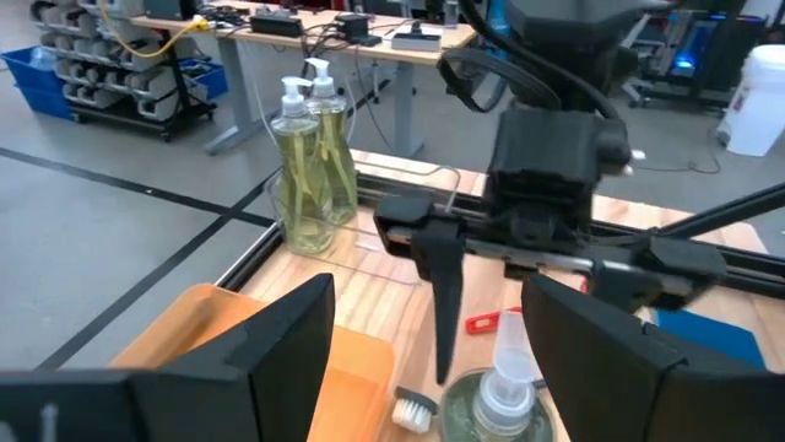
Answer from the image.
**Approach-axis distance from fingertips to the orange tray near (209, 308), please.**
309 mm

**Where's the orange tray relative to the claw, left or right?**
Left

**How far is the orange tray from the tool's pointing line, up or down, in the wrist camera image?**
198 mm down

